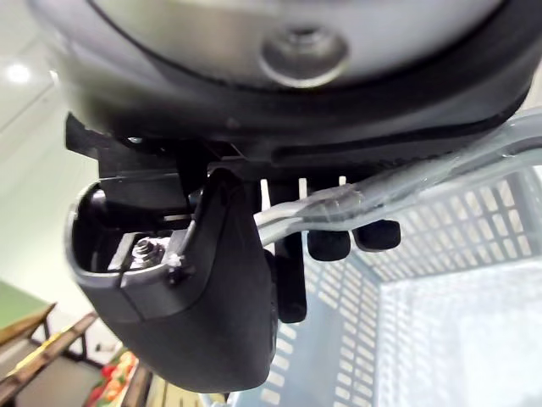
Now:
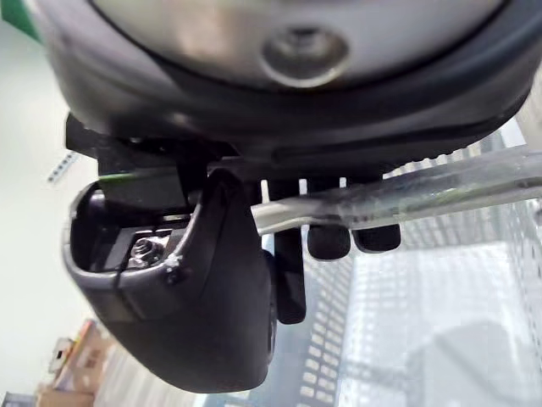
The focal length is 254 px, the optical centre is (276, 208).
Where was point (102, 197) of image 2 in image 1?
on the gripper
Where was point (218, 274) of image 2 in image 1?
on the gripper
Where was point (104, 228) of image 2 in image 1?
on the gripper
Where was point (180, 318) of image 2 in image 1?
on the gripper
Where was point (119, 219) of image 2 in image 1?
on the gripper
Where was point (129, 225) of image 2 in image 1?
on the gripper
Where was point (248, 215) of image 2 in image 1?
on the gripper
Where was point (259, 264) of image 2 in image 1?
on the gripper
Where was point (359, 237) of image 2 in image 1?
on the gripper
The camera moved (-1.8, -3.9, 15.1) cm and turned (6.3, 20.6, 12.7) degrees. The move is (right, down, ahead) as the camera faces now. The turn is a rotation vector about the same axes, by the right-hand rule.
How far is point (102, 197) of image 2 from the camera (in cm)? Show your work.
In image 1: it moves with the camera, so can't triangulate
Depth by eye ≈ 6.0 cm
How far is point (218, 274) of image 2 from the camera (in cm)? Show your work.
In image 1: it moves with the camera, so can't triangulate
Depth by eye ≈ 5.7 cm
